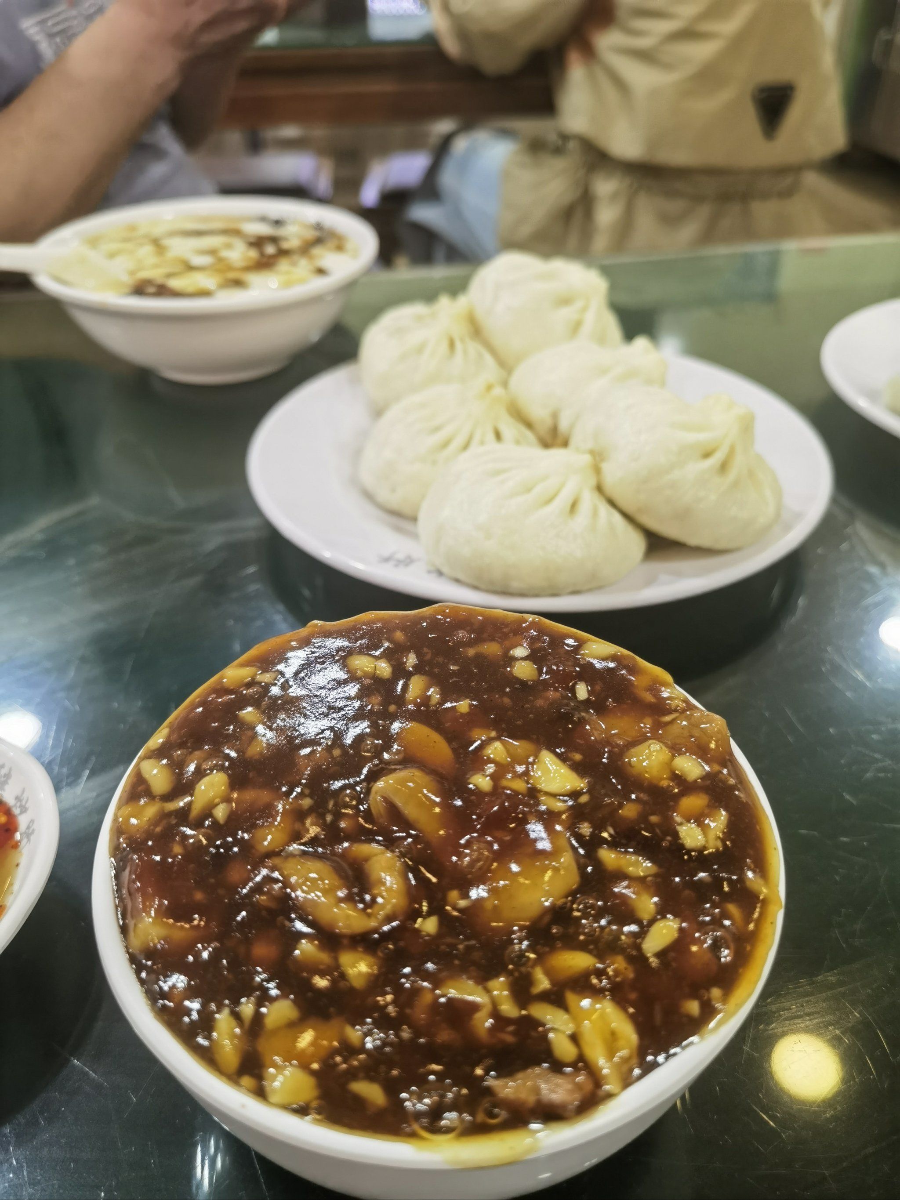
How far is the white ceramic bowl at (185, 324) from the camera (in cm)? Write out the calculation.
Edges: (34, 285), (377, 256)
Physical size ≈ 15.3 cm
Apparent size = sqrt((377 - 34)^2 + (285 - 256)^2) = 344 px
Focal length ≈ 940 px
Distance = focal length * physical size / apparent size = 940 * 15.3 / 344 = 41.8 cm
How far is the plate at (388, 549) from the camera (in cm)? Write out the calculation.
Edges: (250, 494), (831, 479)
Physical size ≈ 21.0 cm
Apparent size = sqrt((831 - 250)^2 + (494 - 479)^2) = 581 px
Distance = focal length * physical size / apparent size = 940 * 21.0 / 581 = 34.0 cm
